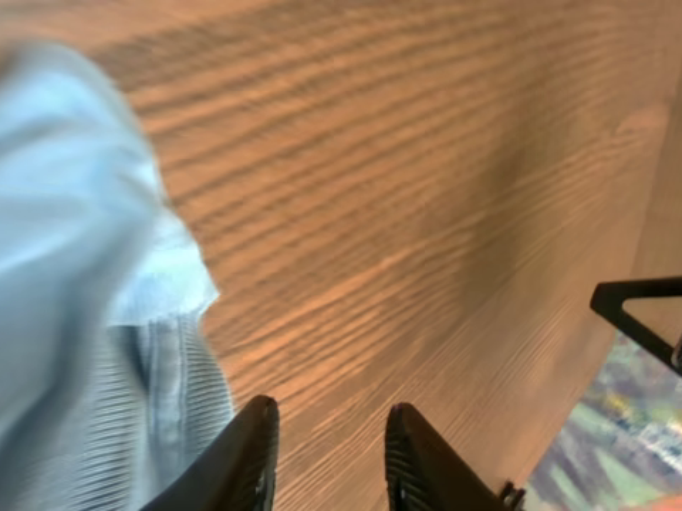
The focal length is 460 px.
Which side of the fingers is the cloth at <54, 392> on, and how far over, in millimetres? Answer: 72 to the left
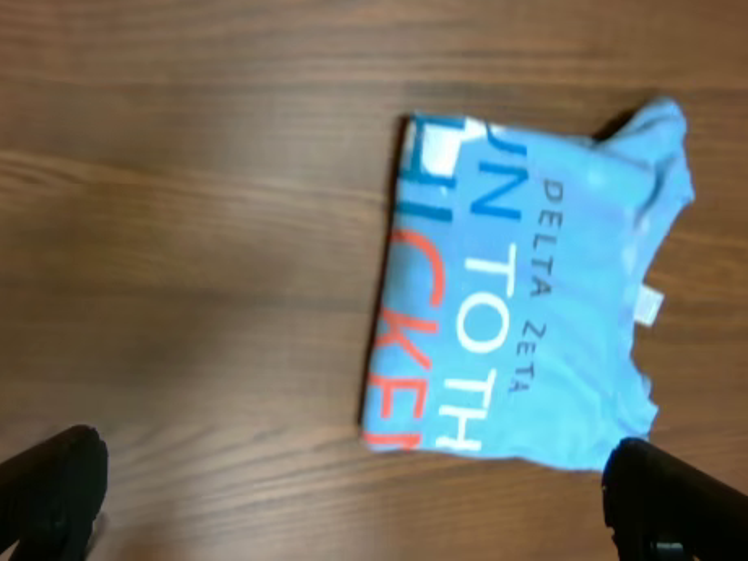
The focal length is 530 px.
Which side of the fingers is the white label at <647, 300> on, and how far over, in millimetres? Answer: 225 to the right
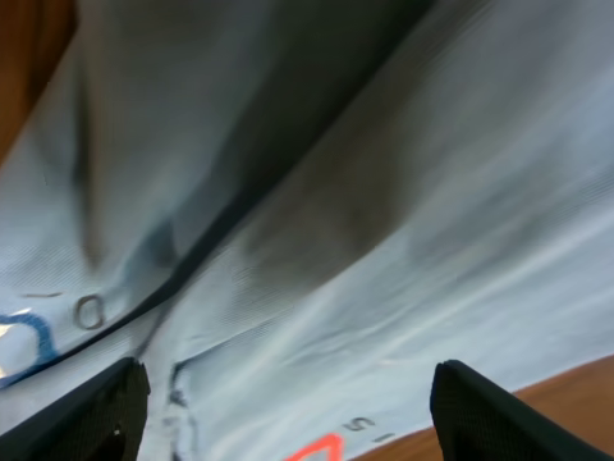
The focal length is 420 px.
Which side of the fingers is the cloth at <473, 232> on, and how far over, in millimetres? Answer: 54 to the right
